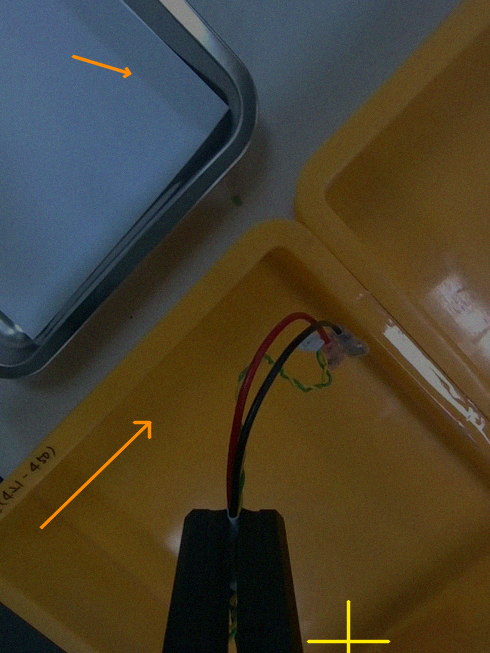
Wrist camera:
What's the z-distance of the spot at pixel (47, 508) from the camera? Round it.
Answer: 32 cm
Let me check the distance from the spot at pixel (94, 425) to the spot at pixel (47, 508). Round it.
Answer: 14 cm
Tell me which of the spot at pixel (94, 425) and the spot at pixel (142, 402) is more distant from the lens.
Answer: the spot at pixel (142, 402)
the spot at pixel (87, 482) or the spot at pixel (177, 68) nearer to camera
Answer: the spot at pixel (177, 68)
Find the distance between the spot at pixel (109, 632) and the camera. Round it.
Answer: 29 cm
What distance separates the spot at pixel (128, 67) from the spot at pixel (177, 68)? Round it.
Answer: 3 cm
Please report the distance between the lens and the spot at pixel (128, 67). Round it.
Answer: 25 cm
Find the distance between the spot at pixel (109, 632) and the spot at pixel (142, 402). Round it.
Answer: 17 cm
